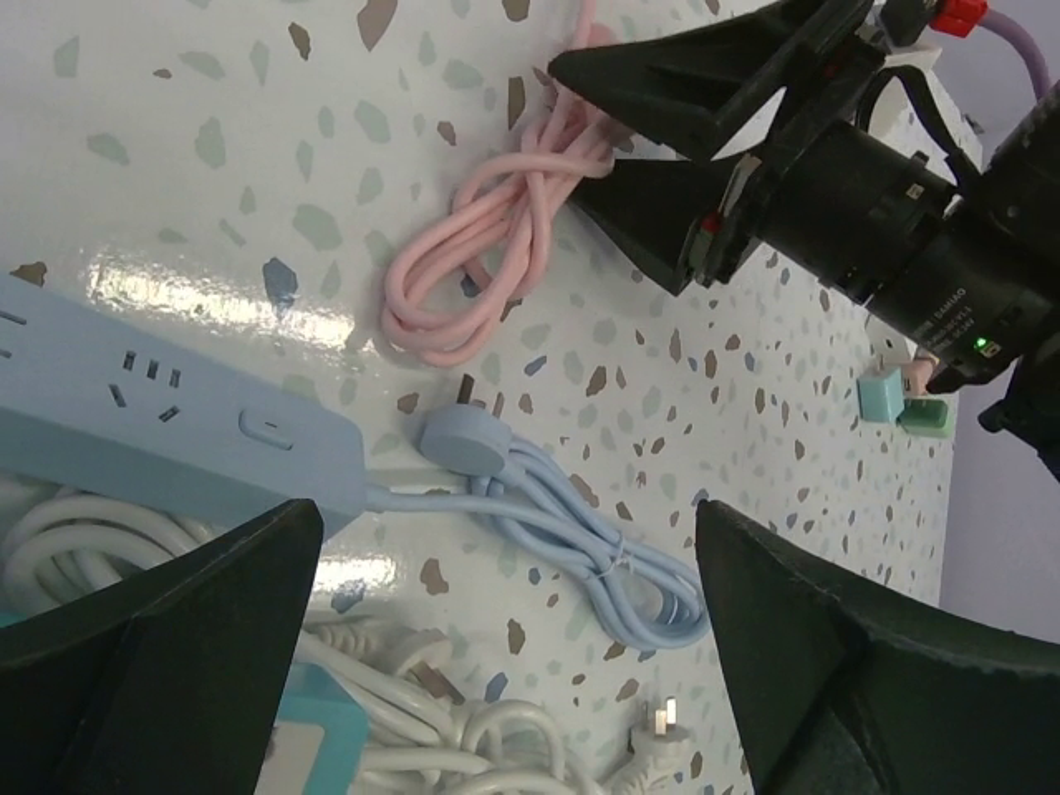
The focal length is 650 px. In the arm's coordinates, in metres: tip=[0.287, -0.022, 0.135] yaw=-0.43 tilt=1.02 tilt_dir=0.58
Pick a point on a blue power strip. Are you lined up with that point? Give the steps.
Blue power strip: at (149, 406)
Spot straight below the gripper: (340, 468)
Offset right in the image ≈ -0.055 m
Offset up in the image ≈ 0.022 m
Image right, in the arm's axes = (cos(yaw), sin(yaw)) = (cos(-0.43), sin(-0.43)) = (0.909, -0.417)
Image up, in the arm's axes = (-sin(yaw), cos(yaw)) = (0.417, 0.909)
Move = offset right · image right + offset up · image up = -0.055 · (0.909, -0.417) + 0.022 · (0.417, 0.909) = (-0.041, 0.043) m
Target = tip + move = (0.287, -0.022) + (-0.041, 0.043) = (0.246, 0.021) m
Distance to move = √((-0.041)² + 0.043²) = 0.059 m
Lined up (within 0.02 m)? 0.059 ≥ 0.02, so no
